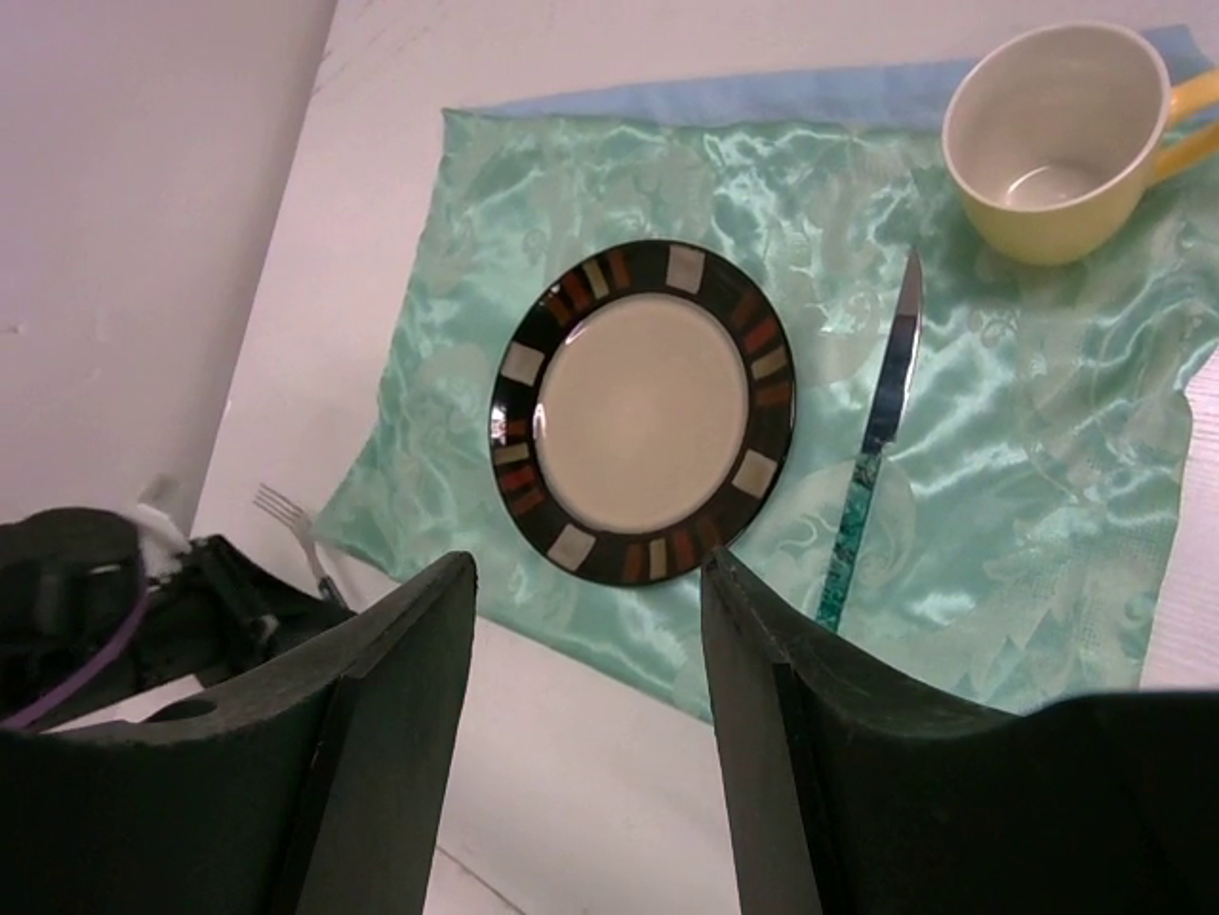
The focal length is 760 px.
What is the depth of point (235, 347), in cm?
78.6
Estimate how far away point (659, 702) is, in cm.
47.4
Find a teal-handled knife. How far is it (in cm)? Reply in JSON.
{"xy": [890, 395], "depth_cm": 41.5}
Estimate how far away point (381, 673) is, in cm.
8.7
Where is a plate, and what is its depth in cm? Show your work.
Position in the image: (644, 391)
Opposite edges: (641, 243), (641, 584)
Size in pixels = 584 - 243 = 341 px
Physical size ≈ 22.0 cm
Distance from the camera = focal length × physical size / size in pixels = 760 × 22.0 / 341 = 49.0 cm
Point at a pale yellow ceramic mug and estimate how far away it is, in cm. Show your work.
Position in the image: (1056, 124)
Opposite edges: (1009, 42), (1138, 200)
Size in pixels = √((1138 - 1009)² + (200 - 42)²) = 204 px
Physical size ≈ 8.5 cm
Distance from the camera = focal length × physical size / size in pixels = 760 × 8.5 / 204 = 31.7 cm
